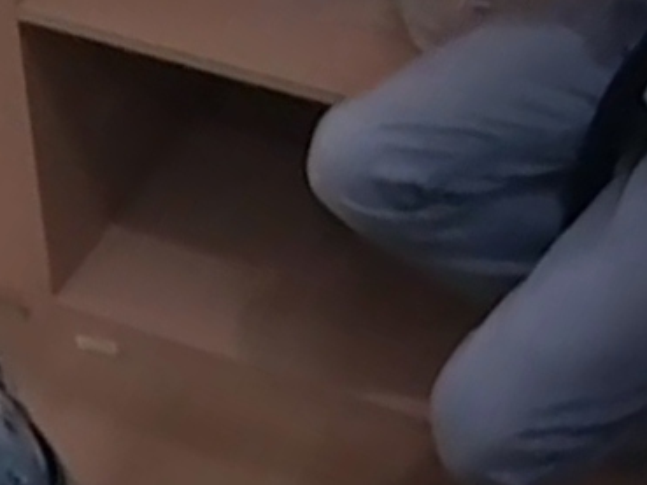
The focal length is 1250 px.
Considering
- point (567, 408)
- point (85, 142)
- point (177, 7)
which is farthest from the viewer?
point (85, 142)

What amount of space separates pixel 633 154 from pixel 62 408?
781 millimetres

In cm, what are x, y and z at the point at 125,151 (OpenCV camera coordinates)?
(-24.1, -11.1, 151.0)

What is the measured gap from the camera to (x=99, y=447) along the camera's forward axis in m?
1.517

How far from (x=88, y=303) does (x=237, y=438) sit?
0.867 ft

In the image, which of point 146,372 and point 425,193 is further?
point 146,372

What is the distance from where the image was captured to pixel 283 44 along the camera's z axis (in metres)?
1.303

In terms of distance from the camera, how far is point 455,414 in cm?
101.7

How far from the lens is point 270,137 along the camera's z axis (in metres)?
1.522

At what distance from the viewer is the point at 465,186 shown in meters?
1.086

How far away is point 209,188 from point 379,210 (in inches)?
20.43

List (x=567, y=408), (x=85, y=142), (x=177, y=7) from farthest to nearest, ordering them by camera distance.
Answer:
(x=85, y=142), (x=177, y=7), (x=567, y=408)

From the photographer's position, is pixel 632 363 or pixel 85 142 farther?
pixel 85 142

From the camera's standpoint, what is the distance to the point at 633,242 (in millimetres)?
994

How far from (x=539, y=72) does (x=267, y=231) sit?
1.952ft

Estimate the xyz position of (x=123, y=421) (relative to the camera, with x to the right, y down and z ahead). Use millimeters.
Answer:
(-245, 218, 1536)

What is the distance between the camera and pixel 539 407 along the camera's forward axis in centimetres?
98.0

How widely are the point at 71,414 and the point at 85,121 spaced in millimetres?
360

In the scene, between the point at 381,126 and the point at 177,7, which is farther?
the point at 177,7

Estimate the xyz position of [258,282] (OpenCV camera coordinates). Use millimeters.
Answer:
(-82, 50, 1572)

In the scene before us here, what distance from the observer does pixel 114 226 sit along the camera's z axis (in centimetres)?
160.3

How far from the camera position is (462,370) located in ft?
3.399

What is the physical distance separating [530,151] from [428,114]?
104mm
